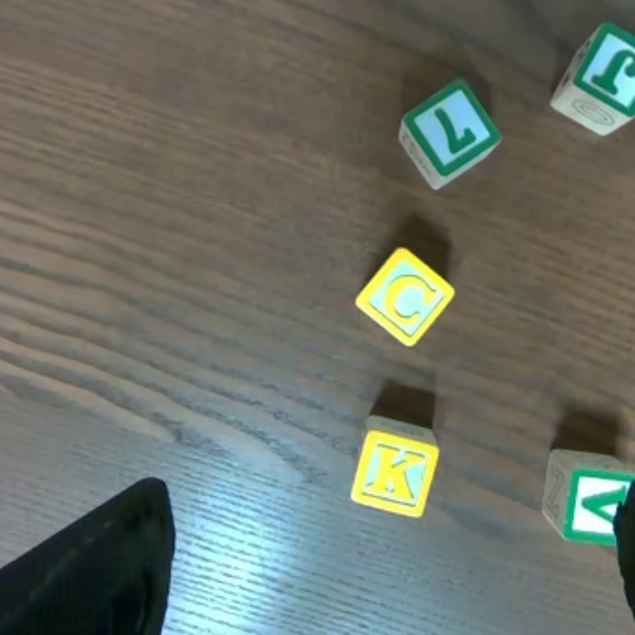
Which way would a fan aimed from the block at (615,67) at the yellow cube at (405,298) push the air, left or right as seen by the camera? Left.
Looking at a see-through print of this image from behind, is the block at (615,67) to the left or right of the yellow cube at (405,298)? Left.
